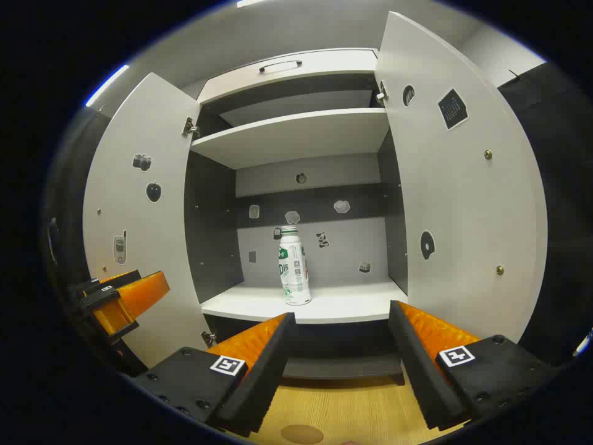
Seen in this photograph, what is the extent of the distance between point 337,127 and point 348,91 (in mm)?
170

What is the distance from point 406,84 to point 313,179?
0.445 m

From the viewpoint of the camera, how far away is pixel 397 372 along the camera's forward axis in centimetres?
28.0

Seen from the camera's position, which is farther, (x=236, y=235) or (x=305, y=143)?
(x=236, y=235)

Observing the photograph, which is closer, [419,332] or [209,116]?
[419,332]

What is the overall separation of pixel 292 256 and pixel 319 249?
0.654 ft

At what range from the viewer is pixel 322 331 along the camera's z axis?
487 millimetres

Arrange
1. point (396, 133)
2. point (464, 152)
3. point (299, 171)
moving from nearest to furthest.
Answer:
1. point (464, 152)
2. point (396, 133)
3. point (299, 171)

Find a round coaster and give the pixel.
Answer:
[302, 434]

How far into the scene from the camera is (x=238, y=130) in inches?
14.73

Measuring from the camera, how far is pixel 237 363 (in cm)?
6.8

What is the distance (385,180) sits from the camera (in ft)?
1.584

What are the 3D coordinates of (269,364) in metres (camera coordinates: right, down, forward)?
(-0.019, 0.083, 0.078)

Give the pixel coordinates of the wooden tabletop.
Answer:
(346, 411)

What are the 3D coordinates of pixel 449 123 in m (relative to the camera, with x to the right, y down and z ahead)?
(0.132, -0.107, 0.117)

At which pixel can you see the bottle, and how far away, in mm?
(294, 265), 413 mm

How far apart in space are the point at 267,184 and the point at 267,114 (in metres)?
0.265

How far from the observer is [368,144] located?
0.480 metres

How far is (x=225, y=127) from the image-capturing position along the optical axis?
552mm

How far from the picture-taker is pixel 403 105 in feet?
0.714
